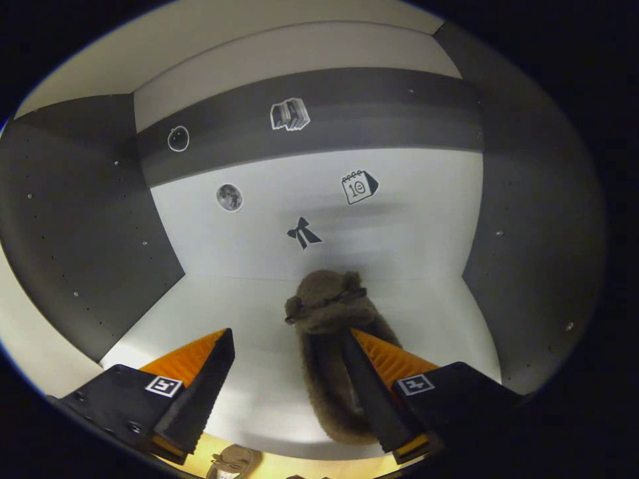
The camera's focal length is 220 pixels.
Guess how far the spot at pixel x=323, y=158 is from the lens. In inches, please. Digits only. 9.1
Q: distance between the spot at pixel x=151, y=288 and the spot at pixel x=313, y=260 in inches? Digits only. 11.1
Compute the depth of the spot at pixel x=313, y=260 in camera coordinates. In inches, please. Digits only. 11.9
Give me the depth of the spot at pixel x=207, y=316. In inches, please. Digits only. 9.9
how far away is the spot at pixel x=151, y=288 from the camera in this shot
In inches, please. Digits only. 10.5
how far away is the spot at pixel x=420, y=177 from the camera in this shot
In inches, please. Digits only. 8.9
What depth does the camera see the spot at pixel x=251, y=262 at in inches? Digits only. 12.6
